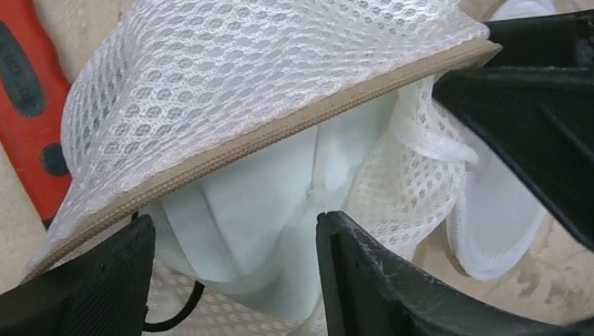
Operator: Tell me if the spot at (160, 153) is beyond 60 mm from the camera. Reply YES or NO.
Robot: YES.
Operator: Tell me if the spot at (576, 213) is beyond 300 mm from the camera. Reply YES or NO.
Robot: NO.
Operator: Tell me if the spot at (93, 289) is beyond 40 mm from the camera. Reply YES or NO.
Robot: YES.
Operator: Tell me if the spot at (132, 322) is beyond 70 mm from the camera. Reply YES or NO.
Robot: YES.
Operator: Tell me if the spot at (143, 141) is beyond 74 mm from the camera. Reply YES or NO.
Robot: YES.
